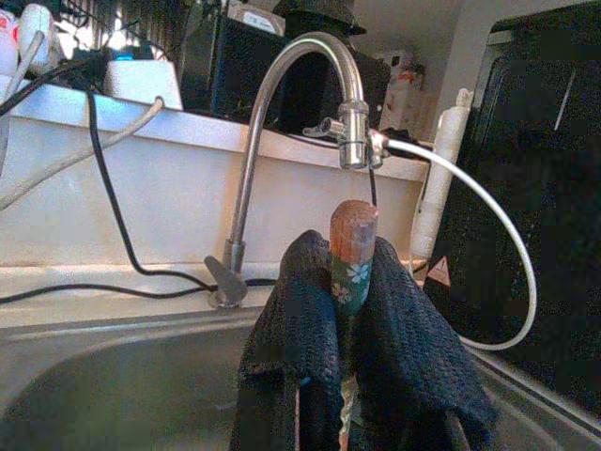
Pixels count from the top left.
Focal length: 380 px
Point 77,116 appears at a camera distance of 380 millimeters.
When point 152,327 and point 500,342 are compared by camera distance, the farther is point 500,342.
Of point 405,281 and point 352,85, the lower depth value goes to point 405,281.
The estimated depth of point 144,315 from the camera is 451 millimeters.
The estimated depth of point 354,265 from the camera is 66 millimeters.
